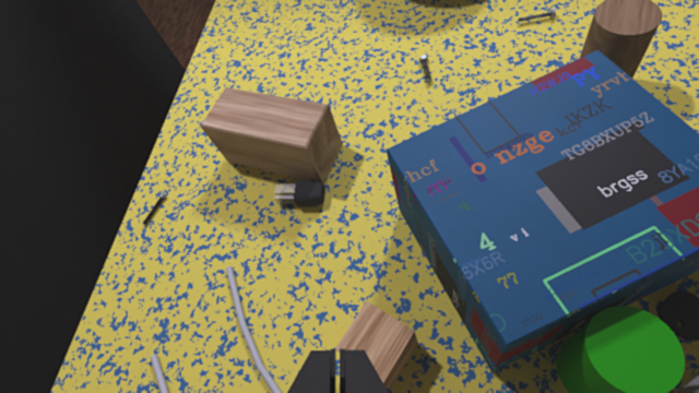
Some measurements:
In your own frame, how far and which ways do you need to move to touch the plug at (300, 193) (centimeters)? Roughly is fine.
2 to the left / 3 up / 16 forward
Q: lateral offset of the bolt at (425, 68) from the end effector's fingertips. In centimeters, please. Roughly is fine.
7 to the right
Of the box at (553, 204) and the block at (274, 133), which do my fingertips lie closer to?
box
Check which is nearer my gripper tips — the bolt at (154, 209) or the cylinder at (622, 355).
cylinder
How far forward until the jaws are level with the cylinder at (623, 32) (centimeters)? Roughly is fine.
12
